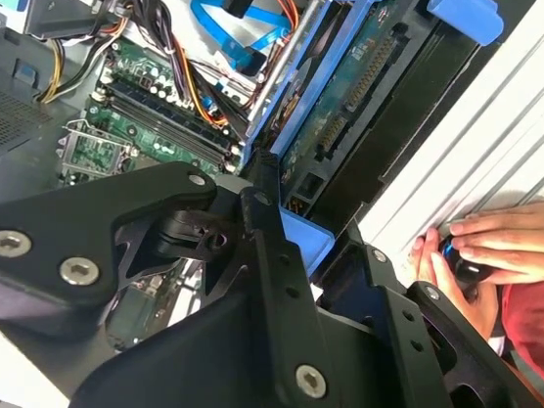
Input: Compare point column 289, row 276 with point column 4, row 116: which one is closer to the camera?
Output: Point column 289, row 276
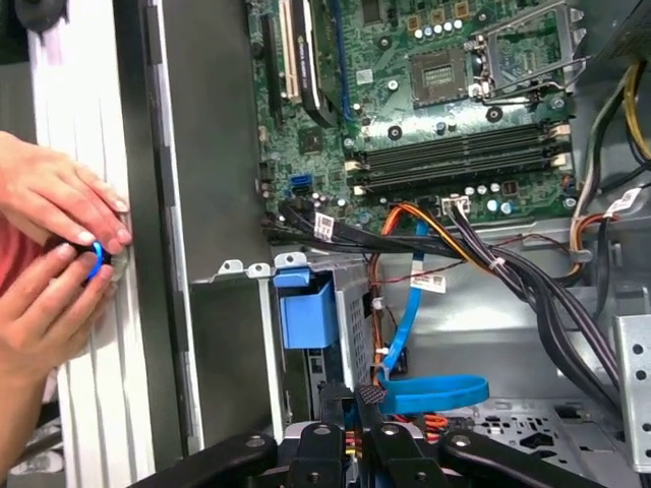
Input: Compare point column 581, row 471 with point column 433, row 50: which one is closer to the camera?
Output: Point column 581, row 471
